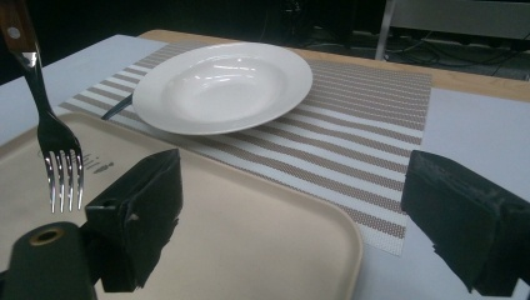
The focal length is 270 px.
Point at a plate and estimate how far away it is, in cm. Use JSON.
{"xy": [223, 85], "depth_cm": 37.1}
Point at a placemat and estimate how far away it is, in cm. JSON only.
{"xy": [361, 125], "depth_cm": 29.7}
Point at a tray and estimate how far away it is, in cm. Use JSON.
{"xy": [250, 249], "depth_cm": 20.1}
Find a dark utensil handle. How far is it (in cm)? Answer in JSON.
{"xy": [119, 108], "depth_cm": 36.0}
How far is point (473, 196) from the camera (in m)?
0.06
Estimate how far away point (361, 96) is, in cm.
34.0
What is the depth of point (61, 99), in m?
0.39
